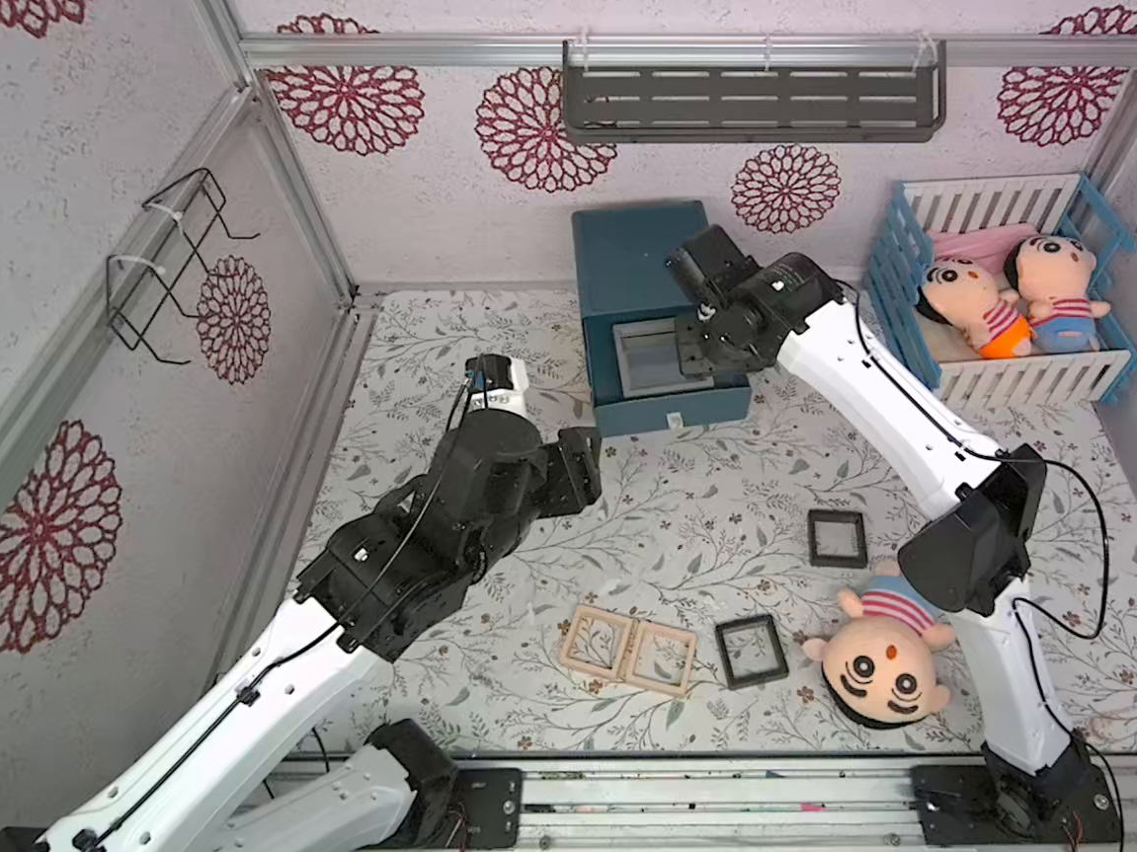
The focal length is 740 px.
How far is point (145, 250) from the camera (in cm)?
75.7
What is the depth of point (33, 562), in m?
0.66
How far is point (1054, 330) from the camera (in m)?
1.03
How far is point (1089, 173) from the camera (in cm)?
110.3
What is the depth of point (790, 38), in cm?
94.9
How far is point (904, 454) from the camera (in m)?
0.56
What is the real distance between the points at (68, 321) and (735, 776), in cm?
80.6
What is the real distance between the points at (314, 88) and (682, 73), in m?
0.50
